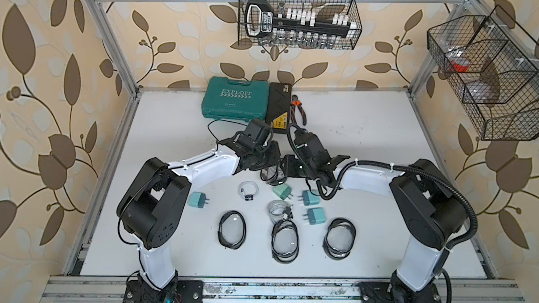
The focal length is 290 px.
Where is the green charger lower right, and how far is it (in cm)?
(316, 216), 87.5 cm
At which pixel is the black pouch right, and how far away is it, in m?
(337, 242), 0.834 m
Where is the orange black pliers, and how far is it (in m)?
(295, 102), 1.173 m
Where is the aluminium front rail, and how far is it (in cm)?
(285, 296), 76.9 cm
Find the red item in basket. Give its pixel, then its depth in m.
(456, 66), 0.827 m
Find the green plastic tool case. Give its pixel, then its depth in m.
(223, 97), 1.142 m
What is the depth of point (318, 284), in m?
0.787
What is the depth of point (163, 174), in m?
0.529
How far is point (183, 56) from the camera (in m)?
1.142
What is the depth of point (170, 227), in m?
0.506
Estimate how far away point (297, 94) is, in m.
1.213
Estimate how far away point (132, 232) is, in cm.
52.7
